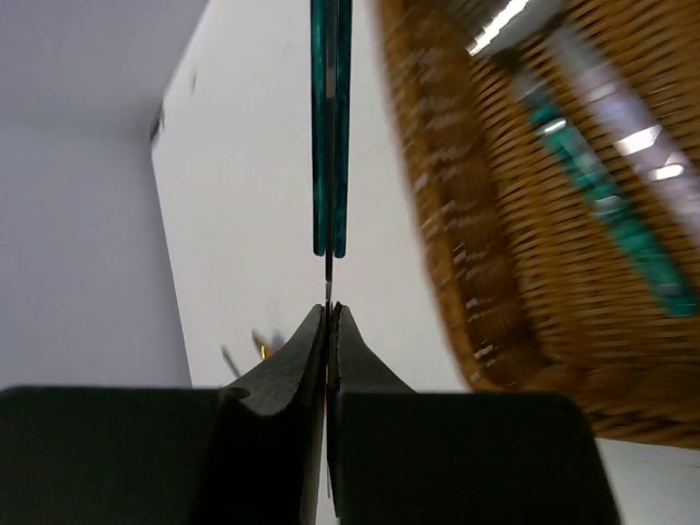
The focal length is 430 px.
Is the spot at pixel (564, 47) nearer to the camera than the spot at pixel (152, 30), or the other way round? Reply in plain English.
The spot at pixel (564, 47) is closer to the camera.
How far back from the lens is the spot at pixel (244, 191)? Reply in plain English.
Close to 52.6 cm.
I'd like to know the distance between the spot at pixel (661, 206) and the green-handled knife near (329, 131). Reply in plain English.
That's roughly 16.1 cm.
